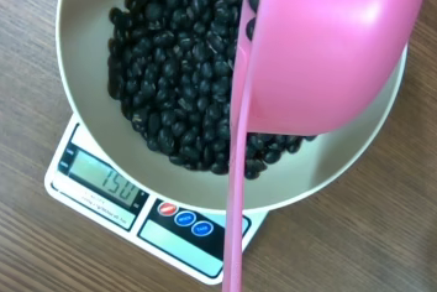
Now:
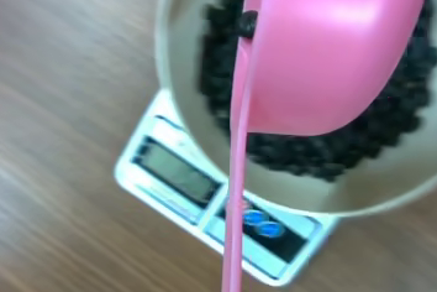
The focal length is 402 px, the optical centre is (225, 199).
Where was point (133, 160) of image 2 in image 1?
[61, 169]
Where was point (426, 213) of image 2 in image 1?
[354, 201]
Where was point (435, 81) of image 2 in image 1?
hidden
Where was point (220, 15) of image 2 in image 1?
[128, 18]
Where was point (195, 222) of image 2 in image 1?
[128, 227]
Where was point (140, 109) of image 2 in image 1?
[64, 116]
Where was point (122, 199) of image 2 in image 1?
[53, 209]
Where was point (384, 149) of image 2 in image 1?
[303, 141]
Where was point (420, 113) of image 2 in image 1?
hidden
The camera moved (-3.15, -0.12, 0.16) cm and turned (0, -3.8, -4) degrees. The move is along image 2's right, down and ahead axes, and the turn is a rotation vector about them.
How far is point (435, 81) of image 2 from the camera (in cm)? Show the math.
Same point in image 1: hidden, so can't triangulate
Depth ≈ 23.2 cm
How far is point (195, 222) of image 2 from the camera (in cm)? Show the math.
Same point in image 1: (128, 227)
Lens distortion: small
Without the rotation = (128, 227) rotated by (0, 3.8, 4) degrees = (154, 221)
Disparity in x = 154 − 195 = -41 px
Pixels from centre = 154 − 225 = -71 px
Depth = (focal length × move right − pixels from centre × move ahead) / disparity = (402 × (-3.15) − (-71) × 0.16) / (-41) = (-1266.3 − (-11.36)) / (-41) = -1254.94 / (-41) = 30.6 cm
